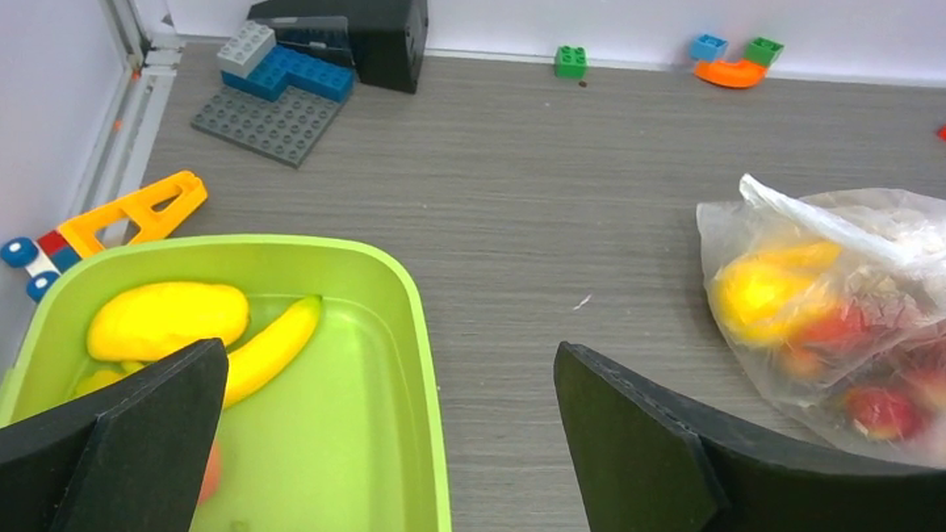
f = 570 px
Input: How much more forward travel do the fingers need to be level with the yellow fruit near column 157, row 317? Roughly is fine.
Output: 0.17 metres
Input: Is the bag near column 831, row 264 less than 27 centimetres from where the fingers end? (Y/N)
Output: N
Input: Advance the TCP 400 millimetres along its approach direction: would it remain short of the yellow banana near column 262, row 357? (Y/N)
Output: N
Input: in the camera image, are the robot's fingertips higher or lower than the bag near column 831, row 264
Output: lower
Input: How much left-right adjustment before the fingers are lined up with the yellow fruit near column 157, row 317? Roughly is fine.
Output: 0.18 metres left
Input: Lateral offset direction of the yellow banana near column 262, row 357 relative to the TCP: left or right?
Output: left
